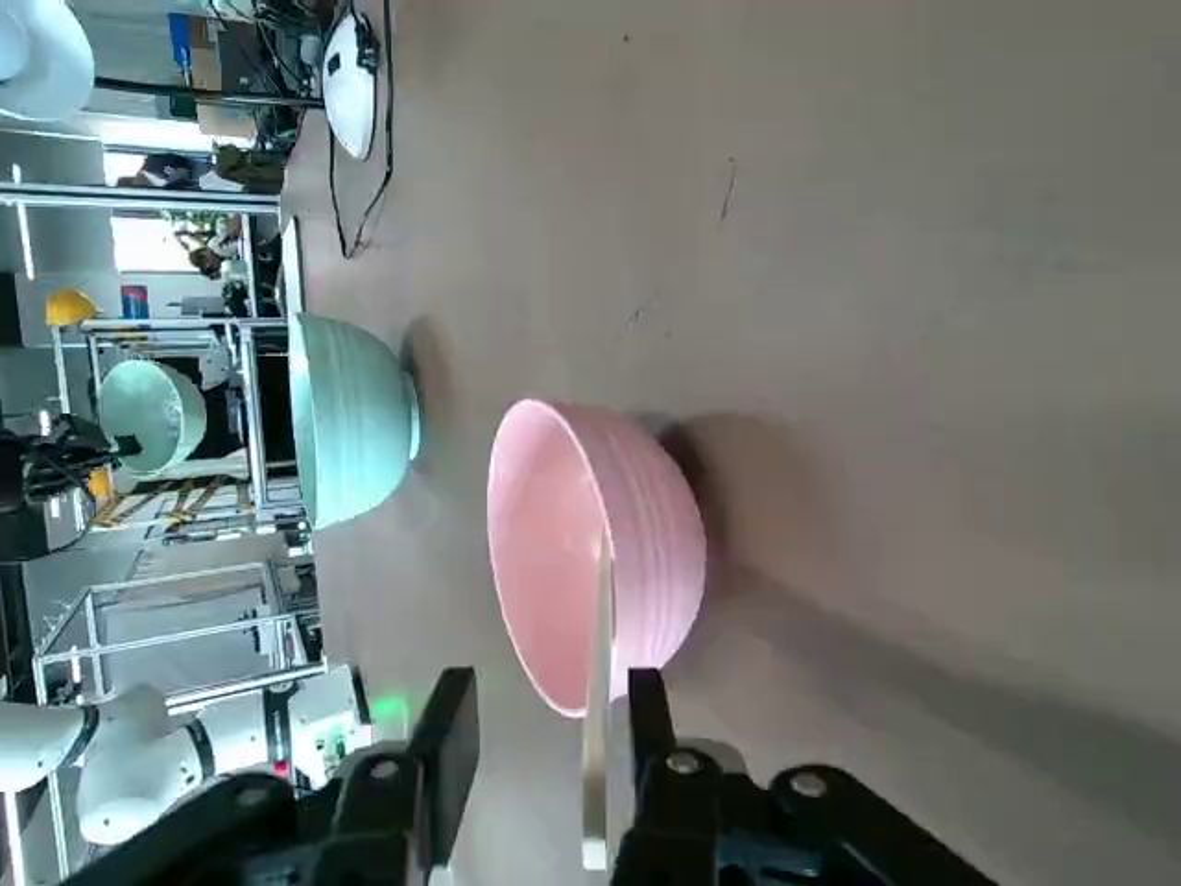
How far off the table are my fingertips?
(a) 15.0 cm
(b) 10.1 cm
b
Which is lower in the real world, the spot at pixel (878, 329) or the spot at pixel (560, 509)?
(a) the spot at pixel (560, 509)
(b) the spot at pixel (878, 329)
b
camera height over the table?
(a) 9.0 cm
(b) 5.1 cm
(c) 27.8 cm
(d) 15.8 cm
d
